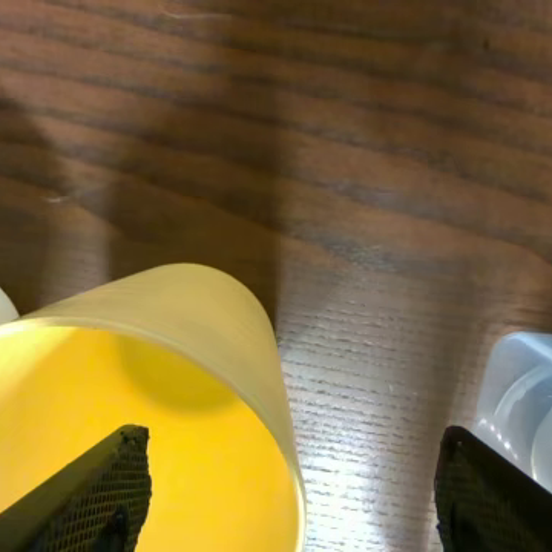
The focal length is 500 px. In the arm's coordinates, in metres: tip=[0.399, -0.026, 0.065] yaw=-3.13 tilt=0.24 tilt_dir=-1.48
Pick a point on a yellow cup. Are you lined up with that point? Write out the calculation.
Yellow cup: at (180, 339)
Going straight down, the gripper lands at: (286, 329)
Error right in the picture ≈ -0.017 m
Error up in the picture ≈ 0.024 m
Picture right, in the arm's axes = (cos(yaw), sin(yaw)) = (cos(-3.13), sin(-3.13)) = (-1.000, -0.012)
Picture up, in the arm's axes = (-sin(yaw), cos(yaw)) = (0.012, -1.000)
Move = error right · picture right + error up · picture up = -0.017 · (-1.000, -0.012) + 0.024 · (0.012, -1.000) = (0.017, -0.024) m
New position = tip + move = (0.399, -0.026) + (0.017, -0.024) = (0.416, -0.050) m
Length of the move = √(0.017² + (-0.024)²) = 0.029 m
Lined up (within 0.02 m)? 0.029 ≥ 0.02, so no
